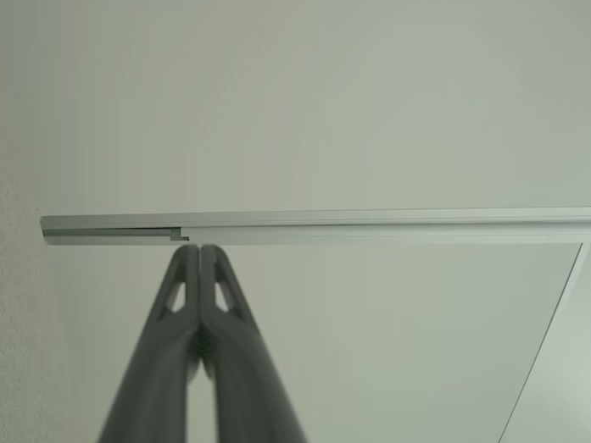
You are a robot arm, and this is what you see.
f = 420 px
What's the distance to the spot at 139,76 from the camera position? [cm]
55.2 centimeters

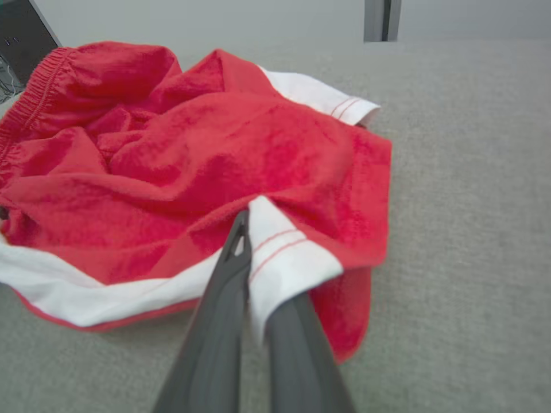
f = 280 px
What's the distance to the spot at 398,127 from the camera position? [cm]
19.0 centimeters

